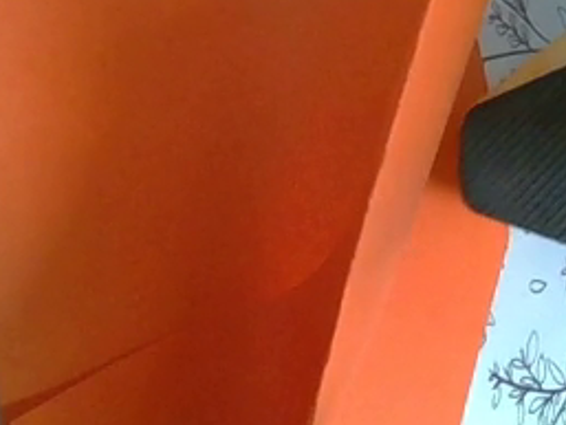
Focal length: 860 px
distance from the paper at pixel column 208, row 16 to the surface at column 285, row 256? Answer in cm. 3.0
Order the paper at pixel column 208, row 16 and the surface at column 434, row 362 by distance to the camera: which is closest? paper at pixel column 208, row 16
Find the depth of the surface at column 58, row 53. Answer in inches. 3.5
